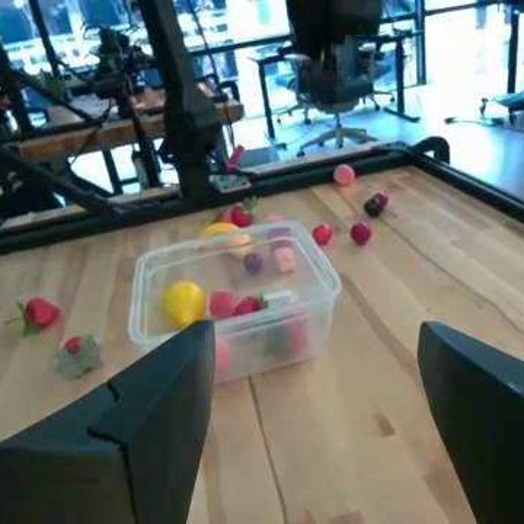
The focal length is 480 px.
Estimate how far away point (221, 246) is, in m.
0.521
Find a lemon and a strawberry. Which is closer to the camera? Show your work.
Lemon: at (185, 299), depth ~ 45.2 cm
Strawberry: at (40, 312), depth ~ 51.4 cm
Comparison: 45.2 < 51.4
Closer to the camera: lemon
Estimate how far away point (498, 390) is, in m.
0.076
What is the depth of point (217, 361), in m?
0.373
